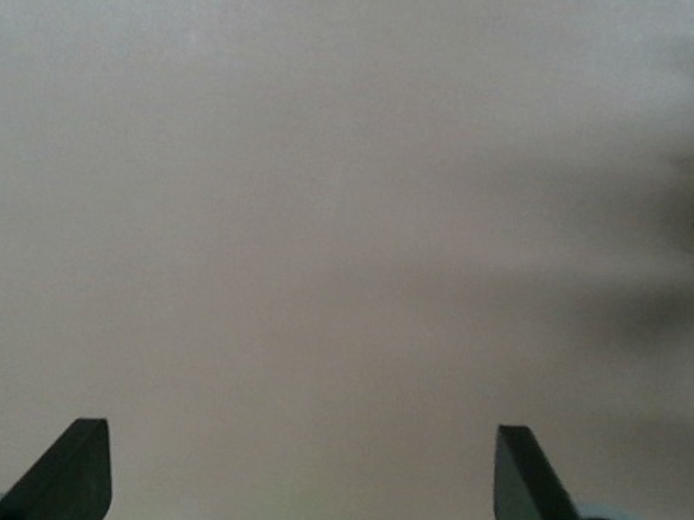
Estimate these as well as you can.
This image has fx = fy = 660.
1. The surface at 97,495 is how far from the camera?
The camera is 5.8 in from the surface at 97,495.
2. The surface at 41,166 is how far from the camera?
The camera is 22.7 in from the surface at 41,166.
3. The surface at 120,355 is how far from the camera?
The camera is 24.7 in from the surface at 120,355.
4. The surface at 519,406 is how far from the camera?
The camera is 25.3 in from the surface at 519,406.
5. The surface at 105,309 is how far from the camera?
The camera is 24.2 in from the surface at 105,309.
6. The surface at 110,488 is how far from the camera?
The camera is 6.1 in from the surface at 110,488.
